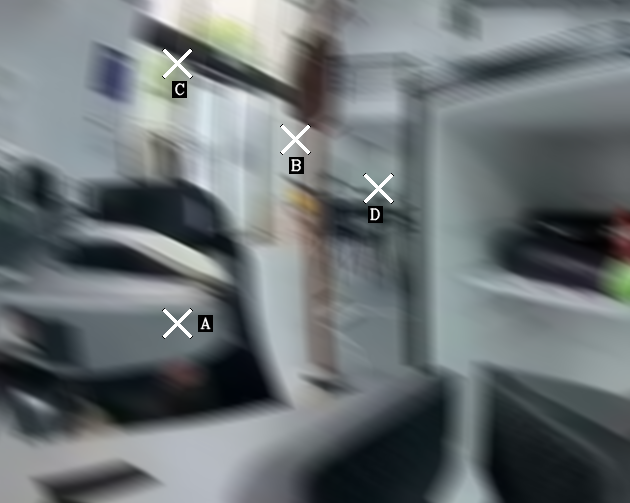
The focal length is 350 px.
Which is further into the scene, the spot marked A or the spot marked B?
the spot marked B
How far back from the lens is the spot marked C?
13.2 ft
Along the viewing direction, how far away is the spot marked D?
20.7 ft
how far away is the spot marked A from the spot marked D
20.9 ft
